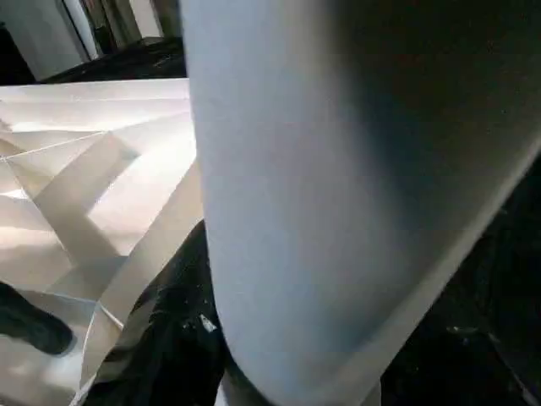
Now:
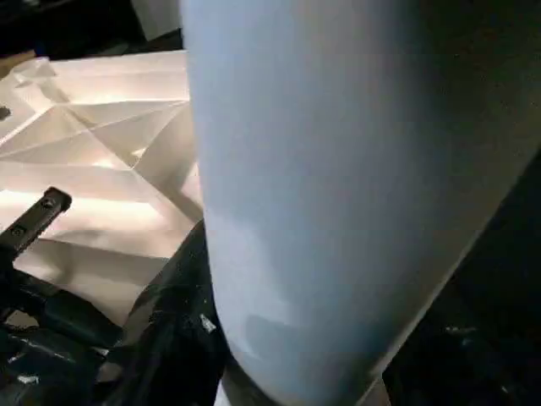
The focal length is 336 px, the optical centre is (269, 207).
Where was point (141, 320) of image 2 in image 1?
on the gripper
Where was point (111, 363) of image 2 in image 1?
on the gripper
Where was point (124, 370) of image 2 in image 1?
on the gripper
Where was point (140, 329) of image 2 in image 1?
on the gripper
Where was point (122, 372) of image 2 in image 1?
on the gripper
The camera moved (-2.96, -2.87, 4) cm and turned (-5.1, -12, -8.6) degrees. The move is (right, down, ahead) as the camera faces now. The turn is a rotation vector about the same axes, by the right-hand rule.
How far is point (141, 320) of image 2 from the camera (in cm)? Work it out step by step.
In image 1: it moves with the camera, so can't triangulate
Depth ≈ 7.0 cm
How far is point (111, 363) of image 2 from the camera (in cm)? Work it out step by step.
In image 1: it moves with the camera, so can't triangulate
Depth ≈ 6.3 cm
